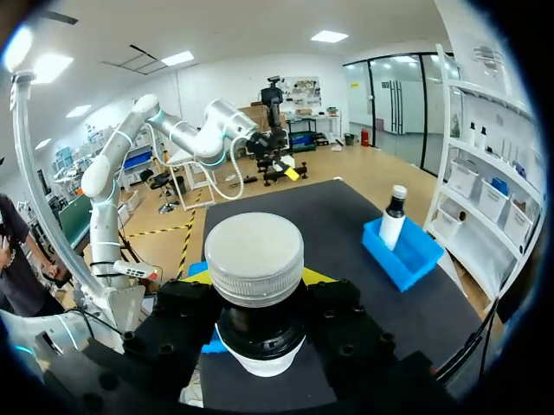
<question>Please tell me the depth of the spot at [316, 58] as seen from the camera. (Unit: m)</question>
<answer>Roughly 3.463 meters</answer>
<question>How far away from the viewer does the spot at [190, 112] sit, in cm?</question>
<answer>Roughly 359.5 centimeters</answer>
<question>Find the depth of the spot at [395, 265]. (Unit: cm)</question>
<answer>Roughly 35.8 centimeters</answer>
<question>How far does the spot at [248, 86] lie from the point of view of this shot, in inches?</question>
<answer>Roughly 142.5 inches</answer>
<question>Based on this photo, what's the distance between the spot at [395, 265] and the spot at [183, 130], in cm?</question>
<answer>Roughly 80.7 centimeters</answer>
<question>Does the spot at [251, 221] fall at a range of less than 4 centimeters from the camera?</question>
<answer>Nope</answer>
